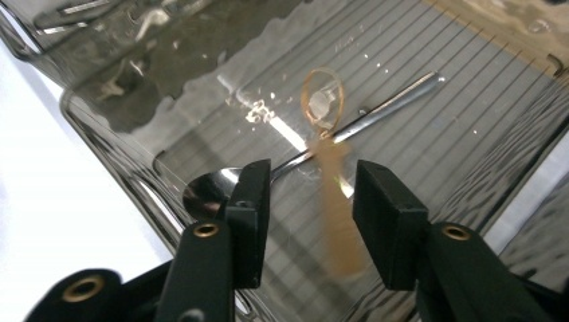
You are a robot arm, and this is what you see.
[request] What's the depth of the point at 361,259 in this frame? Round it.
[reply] Approximately 6 inches
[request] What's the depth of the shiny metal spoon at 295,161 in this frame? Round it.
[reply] Approximately 7 inches
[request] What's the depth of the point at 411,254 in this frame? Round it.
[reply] Approximately 3 inches
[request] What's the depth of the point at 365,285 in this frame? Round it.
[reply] Approximately 6 inches
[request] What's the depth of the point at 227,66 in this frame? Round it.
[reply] Approximately 9 inches
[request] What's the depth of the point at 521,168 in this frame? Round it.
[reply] Approximately 4 inches
